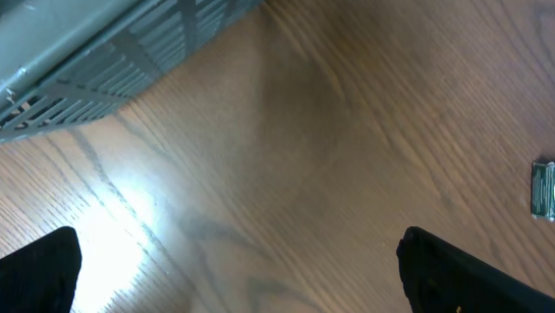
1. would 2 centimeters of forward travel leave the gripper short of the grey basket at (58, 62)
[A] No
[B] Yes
B
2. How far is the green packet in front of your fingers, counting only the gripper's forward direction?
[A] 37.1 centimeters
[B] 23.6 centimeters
B
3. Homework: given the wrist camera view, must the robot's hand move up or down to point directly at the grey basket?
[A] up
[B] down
A
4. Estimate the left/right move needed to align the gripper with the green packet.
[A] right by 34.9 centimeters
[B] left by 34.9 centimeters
A
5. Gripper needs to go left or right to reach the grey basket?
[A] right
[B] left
B
